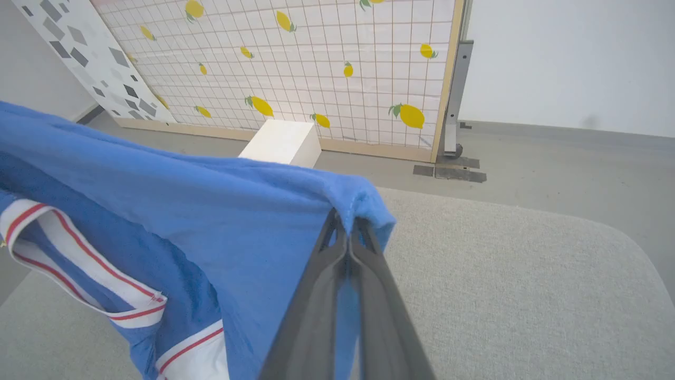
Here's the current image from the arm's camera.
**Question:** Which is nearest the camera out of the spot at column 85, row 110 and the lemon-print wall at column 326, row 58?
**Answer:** The lemon-print wall at column 326, row 58 is nearer the lens.

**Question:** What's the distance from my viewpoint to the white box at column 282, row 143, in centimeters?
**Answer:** It's 99.2 centimeters away.

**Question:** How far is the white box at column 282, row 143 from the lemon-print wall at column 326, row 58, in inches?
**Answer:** 13.4 inches

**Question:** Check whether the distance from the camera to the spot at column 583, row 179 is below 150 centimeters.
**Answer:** Yes.

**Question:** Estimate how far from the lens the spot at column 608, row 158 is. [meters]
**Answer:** The spot at column 608, row 158 sits about 0.873 meters away.

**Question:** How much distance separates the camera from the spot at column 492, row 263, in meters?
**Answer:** About 0.369 meters.

